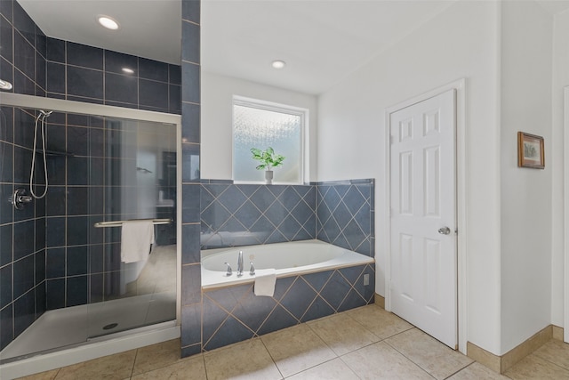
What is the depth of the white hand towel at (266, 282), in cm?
189.8
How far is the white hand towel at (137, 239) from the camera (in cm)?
199.2
